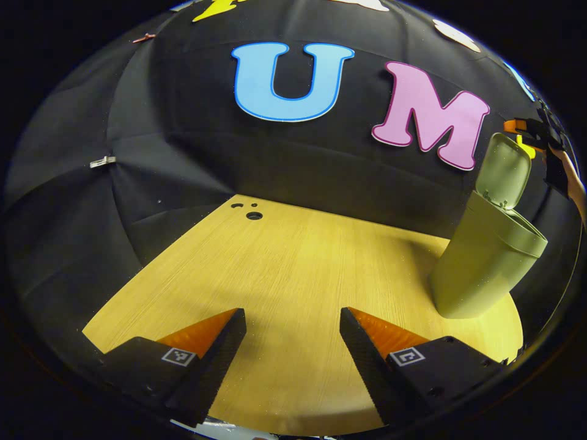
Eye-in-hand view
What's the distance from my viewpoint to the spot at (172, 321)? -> Depth: 0.255m.
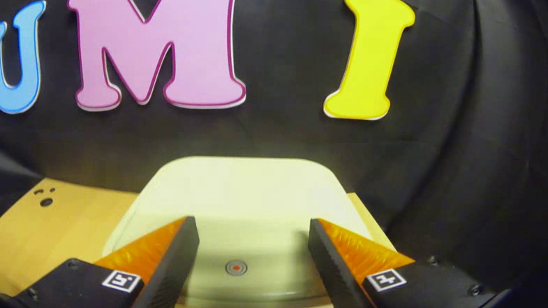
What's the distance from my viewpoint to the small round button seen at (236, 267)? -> Depth: 0.131m.
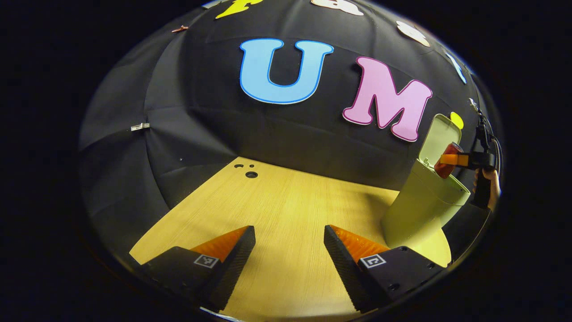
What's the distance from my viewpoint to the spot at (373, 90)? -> Depth: 0.374m.
